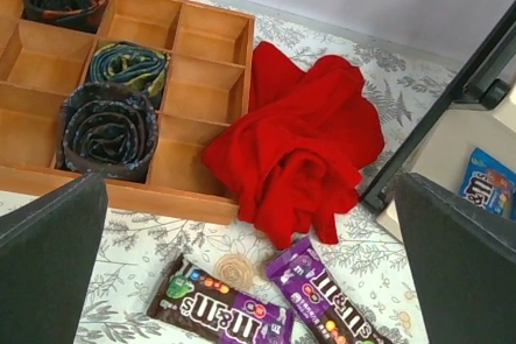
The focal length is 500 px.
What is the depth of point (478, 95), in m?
0.393
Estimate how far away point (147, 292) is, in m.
0.449
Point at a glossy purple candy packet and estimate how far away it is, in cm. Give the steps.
Location: (198, 304)
Opposite edges: (212, 341), (237, 290)
Size in the image = sqrt((237 - 212)**2 + (341 - 290)**2) = 57 px
True size ~ 4.7 cm
Distance = focal length * true size / size in the image = 500 * 4.7 / 57 = 41.2 cm
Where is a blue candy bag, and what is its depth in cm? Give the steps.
Location: (489, 182)
Opposite edges: (466, 170), (513, 194)
Size in the image = sqrt((513 - 466)**2 + (194 - 170)**2) = 53 px
True size ~ 5.9 cm
Distance = focal length * true size / size in the image = 500 * 5.9 / 53 = 55.7 cm
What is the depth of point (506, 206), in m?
0.562
